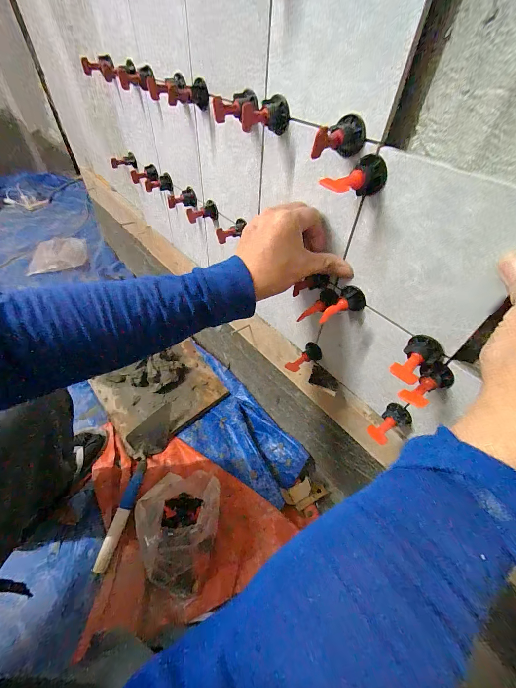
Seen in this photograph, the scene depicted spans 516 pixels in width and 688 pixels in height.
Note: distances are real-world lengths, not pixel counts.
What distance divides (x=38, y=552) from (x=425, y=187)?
2.934 feet

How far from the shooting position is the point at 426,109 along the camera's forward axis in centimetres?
22.0

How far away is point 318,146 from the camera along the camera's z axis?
0.769ft

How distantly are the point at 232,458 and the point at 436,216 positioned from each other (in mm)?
678

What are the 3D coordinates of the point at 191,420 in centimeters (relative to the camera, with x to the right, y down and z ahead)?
(-18.9, 21.8, 78.7)

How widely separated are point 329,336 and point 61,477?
0.714 m

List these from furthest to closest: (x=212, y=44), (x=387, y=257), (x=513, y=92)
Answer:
(x=212, y=44)
(x=387, y=257)
(x=513, y=92)

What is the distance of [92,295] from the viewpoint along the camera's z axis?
268 mm

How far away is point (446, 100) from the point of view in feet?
0.688

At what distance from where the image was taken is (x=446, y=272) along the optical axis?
24.6 centimetres

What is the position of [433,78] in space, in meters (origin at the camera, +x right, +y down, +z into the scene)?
(0.133, -0.200, 0.208)

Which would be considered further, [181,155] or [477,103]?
[181,155]

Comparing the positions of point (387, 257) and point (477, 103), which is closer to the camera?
point (477, 103)

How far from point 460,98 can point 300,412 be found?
0.549m

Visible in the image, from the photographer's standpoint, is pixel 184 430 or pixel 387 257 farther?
pixel 184 430

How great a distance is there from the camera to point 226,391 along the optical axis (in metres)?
0.829

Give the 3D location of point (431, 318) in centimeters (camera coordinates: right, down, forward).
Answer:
(17.4, -2.6, 27.7)

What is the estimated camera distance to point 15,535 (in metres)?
0.586

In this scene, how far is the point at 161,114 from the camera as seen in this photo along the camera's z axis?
0.570 metres

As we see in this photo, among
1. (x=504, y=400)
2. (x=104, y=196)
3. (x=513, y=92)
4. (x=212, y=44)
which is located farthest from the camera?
(x=104, y=196)

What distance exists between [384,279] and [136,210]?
80.9cm

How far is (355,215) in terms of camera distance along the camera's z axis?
28.9 centimetres

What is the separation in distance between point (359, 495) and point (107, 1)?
88.6 centimetres
